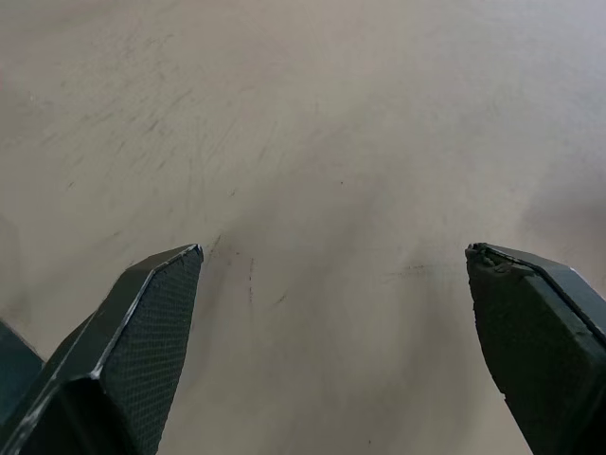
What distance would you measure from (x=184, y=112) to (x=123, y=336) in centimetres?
11.3

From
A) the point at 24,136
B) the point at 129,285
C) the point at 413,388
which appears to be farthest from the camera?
the point at 24,136

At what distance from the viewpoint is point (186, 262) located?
0.297ft

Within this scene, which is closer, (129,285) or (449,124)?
(129,285)

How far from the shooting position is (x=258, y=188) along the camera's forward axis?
13.5 centimetres

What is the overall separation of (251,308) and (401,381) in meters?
0.047

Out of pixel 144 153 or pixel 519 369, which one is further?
pixel 144 153

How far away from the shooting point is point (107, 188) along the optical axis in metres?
0.130

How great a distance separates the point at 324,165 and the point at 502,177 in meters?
0.072

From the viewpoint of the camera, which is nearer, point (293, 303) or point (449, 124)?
point (293, 303)

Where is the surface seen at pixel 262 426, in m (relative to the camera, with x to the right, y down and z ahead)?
(-0.009, 0.051, 0.094)

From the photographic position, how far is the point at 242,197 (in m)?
0.132

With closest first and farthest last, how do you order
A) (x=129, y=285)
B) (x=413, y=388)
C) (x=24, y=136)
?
(x=129, y=285)
(x=413, y=388)
(x=24, y=136)

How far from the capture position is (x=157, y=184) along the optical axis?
0.133 m

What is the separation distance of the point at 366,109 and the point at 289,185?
5.4cm

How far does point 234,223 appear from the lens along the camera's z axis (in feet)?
0.414

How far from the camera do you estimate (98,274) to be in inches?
4.45

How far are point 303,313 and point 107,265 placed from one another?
6.2 centimetres

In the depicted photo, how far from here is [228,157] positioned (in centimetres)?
14.1

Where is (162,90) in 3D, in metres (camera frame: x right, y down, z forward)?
(-0.057, -0.058, 0.157)

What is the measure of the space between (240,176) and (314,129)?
3.8 cm

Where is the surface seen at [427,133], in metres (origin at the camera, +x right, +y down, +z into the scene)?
(0.055, -0.040, 0.158)

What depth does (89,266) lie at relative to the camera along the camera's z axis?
11.4cm
